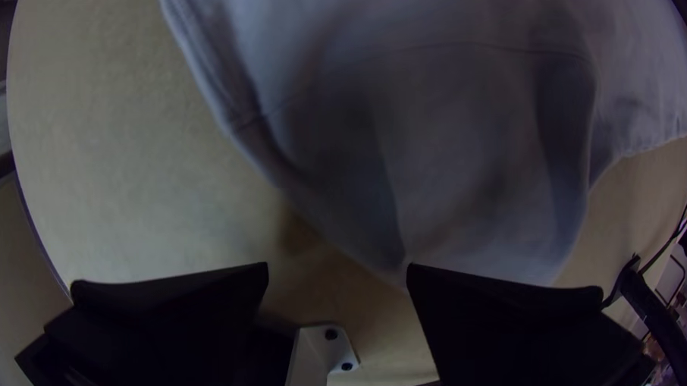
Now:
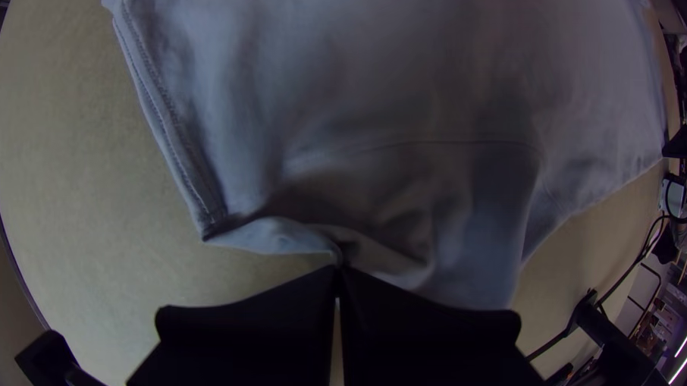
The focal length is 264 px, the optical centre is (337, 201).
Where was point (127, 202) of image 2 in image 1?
[148, 124]
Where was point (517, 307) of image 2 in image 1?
[573, 259]
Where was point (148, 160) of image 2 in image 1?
[172, 73]
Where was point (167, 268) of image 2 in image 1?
[188, 195]
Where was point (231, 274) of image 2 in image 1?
[262, 196]
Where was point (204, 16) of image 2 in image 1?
out of view
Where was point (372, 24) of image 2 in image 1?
out of view
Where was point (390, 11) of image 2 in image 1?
out of view
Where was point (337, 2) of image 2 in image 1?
out of view
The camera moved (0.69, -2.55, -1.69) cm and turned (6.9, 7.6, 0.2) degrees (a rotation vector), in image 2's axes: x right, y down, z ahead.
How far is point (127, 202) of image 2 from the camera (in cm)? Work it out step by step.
In image 1: (148, 124)
Lens distortion: too large to triangulate
Depth ≈ 10.4 cm
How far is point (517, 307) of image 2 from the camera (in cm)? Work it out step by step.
In image 1: (573, 259)
Lens distortion: too large to triangulate
Depth ≈ 14.9 cm
